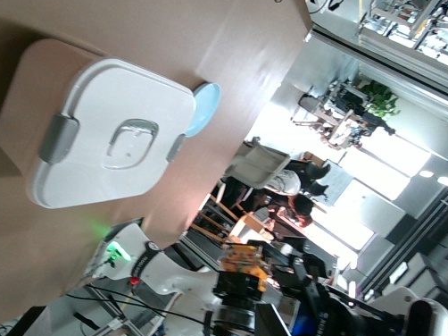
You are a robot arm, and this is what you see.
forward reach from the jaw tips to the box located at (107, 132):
13.8 in
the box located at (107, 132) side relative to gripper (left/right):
left
